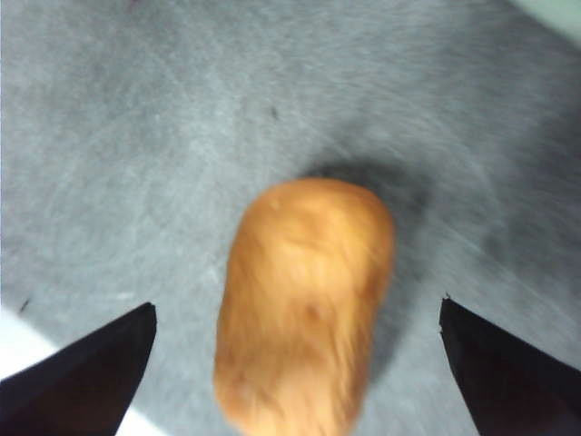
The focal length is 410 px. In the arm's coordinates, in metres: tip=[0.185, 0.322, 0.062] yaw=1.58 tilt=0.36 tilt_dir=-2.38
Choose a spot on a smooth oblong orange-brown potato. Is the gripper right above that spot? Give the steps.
Smooth oblong orange-brown potato: pixel (311, 259)
Going straight down, the gripper lands at: (301, 314)
Gap right in the picture ~ 0.006 m
Gap up in the picture ~ 0.020 m
Picture right, in the arm's axes = (cos(yaw), sin(yaw)) = (cos(1.58), sin(1.58)) = (-0.009, 1.000)
Picture up, in the arm's axes = (-sin(yaw), cos(yaw)) = (-1.000, -0.009)
Move = gap right * picture right + gap up * picture up = 0.006 * (-0.009, 1.000) + 0.020 * (-1.000, -0.009) = (-0.020, 0.006) m
New position = tip + move = (0.185, 0.322) + (-0.020, 0.006) = (0.165, 0.328) m
Length of the move = sqrt((-0.020)**2 + 0.006**2) = 0.021 m
Lined up (within 0.02 m)? 0.021 >= 0.02, so no
